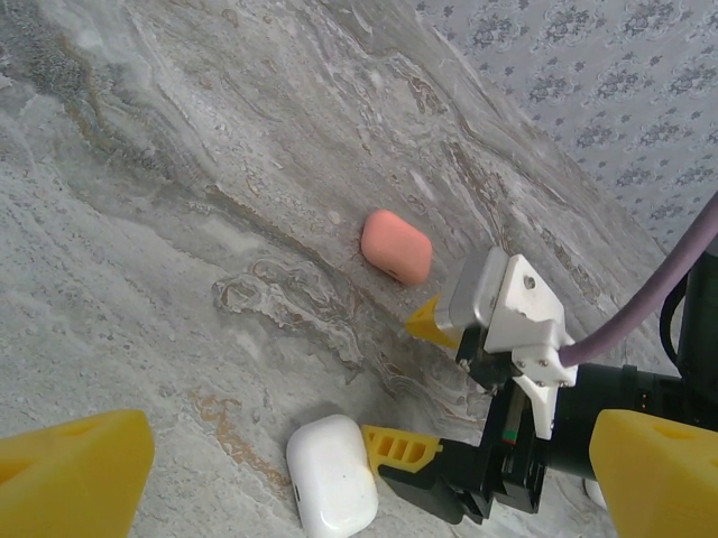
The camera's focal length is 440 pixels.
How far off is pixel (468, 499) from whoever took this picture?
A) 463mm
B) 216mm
B) 216mm
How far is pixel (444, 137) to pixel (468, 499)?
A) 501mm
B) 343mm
B) 343mm
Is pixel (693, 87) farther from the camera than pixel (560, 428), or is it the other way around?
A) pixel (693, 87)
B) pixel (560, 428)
A) pixel (693, 87)
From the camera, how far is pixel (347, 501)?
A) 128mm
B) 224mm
B) 224mm
